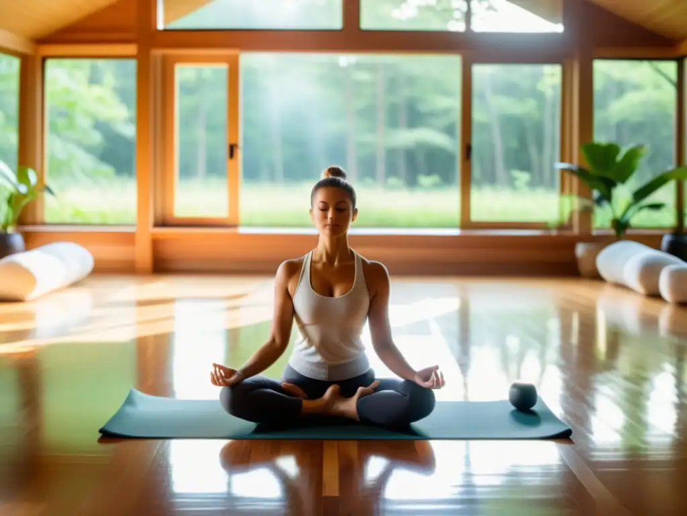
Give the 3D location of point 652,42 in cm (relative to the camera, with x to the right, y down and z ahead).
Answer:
(267, -186, 760)

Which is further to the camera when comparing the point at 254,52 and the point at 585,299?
the point at 254,52

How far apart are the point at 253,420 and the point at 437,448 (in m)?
0.56

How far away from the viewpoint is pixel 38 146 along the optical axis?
7.77 metres

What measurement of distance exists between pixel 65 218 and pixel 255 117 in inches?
75.7

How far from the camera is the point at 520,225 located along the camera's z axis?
7.81m

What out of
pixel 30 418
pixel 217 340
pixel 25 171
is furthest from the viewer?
pixel 25 171

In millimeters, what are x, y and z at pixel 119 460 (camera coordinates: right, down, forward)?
(-603, 544, 2363)

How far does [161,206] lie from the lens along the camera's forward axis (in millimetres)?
7742

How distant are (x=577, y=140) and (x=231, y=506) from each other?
6.21 m

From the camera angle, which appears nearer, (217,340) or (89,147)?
(217,340)

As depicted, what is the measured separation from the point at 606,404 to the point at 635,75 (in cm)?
543

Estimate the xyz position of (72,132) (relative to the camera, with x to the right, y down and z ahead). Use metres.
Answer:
(-2.42, -1.12, 7.85)

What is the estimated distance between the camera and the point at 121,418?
2.78 m

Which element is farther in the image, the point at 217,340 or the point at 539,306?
the point at 539,306

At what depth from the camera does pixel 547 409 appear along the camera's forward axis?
2912 millimetres

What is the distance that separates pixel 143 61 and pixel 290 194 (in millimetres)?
1736

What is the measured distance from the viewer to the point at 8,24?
7020 mm

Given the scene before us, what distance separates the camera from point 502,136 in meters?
7.80

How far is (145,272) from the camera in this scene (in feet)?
24.5

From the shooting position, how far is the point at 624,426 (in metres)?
2.75

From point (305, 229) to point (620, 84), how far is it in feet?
10.0

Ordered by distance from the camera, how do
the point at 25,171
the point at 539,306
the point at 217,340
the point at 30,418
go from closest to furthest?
the point at 30,418, the point at 217,340, the point at 539,306, the point at 25,171
